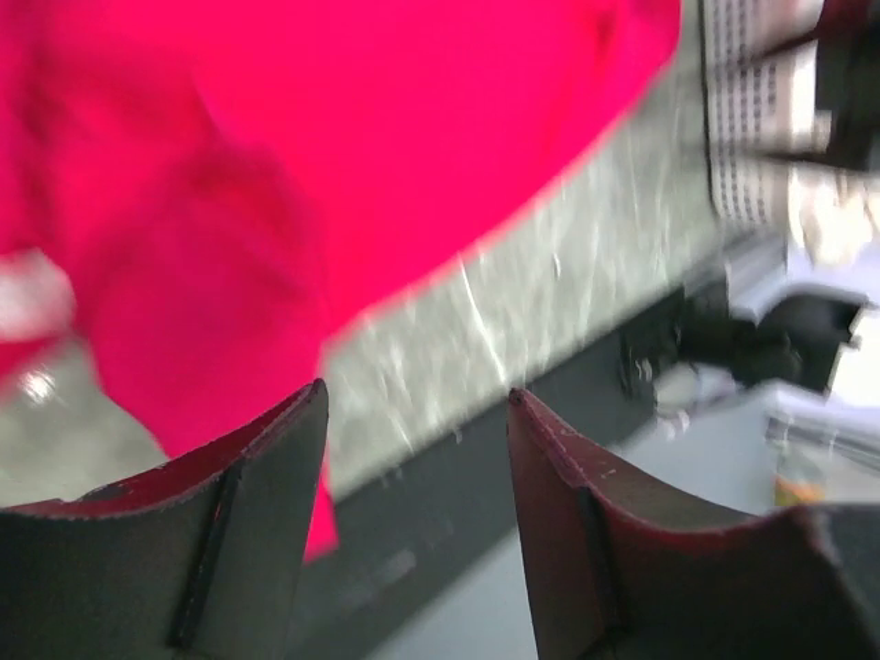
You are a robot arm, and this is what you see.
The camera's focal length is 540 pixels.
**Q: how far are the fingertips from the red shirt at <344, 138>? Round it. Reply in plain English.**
roughly 18 cm

